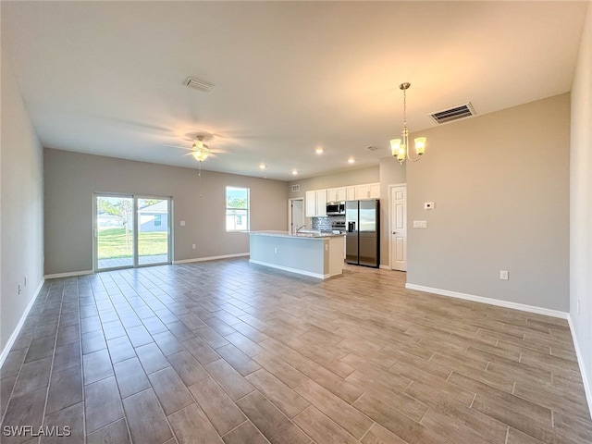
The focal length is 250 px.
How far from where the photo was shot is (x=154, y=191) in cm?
671

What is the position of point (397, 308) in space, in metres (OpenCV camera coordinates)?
(1.42, 1.22, 3.48)

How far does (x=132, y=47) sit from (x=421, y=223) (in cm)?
447

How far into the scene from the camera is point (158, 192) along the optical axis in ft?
22.3

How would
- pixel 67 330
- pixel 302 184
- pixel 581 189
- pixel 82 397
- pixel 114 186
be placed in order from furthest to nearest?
pixel 302 184 > pixel 114 186 > pixel 67 330 > pixel 581 189 > pixel 82 397

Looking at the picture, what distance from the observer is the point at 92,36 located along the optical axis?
2.06 meters

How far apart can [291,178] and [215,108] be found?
5938mm

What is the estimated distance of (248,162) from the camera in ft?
21.6

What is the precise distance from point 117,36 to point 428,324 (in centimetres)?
422

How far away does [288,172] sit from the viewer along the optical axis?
26.2ft

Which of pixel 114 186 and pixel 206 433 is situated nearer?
pixel 206 433

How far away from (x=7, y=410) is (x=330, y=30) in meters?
3.55

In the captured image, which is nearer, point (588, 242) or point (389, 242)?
point (588, 242)

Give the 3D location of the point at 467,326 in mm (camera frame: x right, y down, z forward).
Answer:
(1991, 1219, 2873)

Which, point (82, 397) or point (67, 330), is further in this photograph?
point (67, 330)

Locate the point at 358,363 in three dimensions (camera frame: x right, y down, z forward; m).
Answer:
(0.55, 1.24, 2.17)

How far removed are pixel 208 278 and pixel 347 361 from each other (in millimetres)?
3827

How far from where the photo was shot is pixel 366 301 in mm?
3812

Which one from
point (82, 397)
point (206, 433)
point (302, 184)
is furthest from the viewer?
point (302, 184)

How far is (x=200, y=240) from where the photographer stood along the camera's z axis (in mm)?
7594

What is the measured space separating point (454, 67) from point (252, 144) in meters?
3.57

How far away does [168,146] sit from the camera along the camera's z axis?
5172 mm

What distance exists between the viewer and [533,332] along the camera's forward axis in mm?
2727
